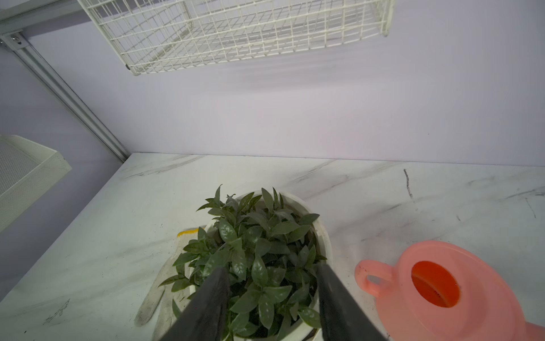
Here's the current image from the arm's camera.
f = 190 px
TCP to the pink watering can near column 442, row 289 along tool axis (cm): 6
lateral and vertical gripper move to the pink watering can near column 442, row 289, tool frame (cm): right: 18, then down: 11
